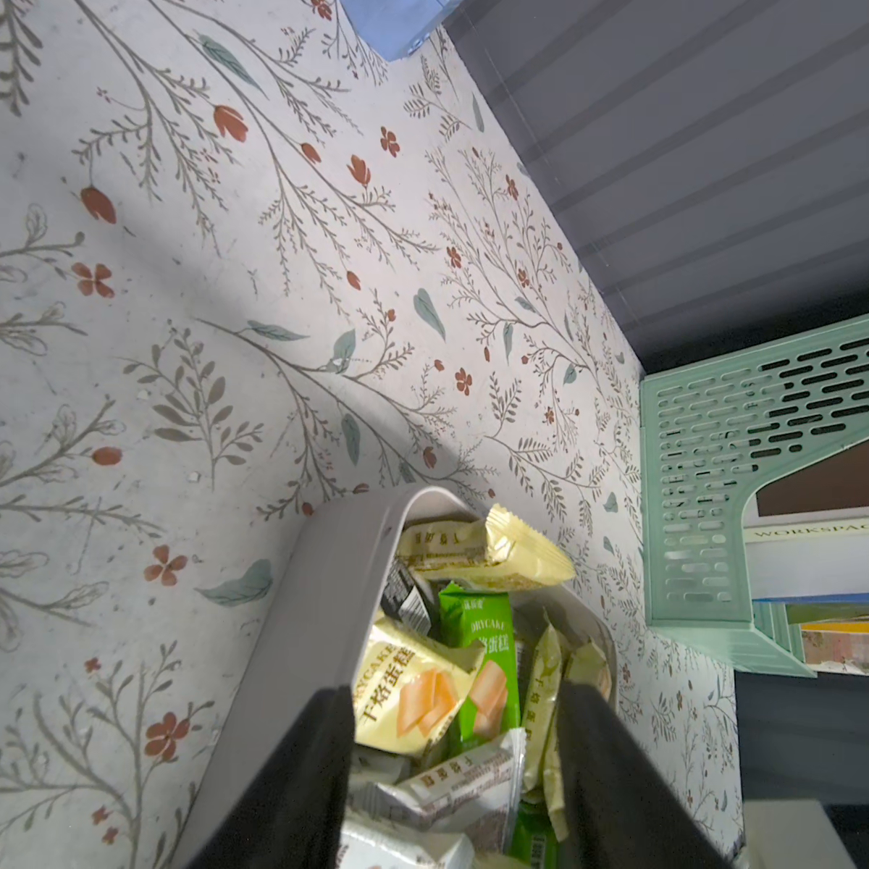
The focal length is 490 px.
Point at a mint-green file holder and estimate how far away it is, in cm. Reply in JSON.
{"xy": [746, 414], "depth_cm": 47.4}
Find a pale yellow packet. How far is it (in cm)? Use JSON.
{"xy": [413, 680], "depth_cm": 19.1}
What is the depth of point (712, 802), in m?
0.505
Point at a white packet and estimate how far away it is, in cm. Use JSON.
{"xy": [461, 798], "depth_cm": 19.1}
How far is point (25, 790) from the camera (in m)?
0.129
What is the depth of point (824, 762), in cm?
60.0
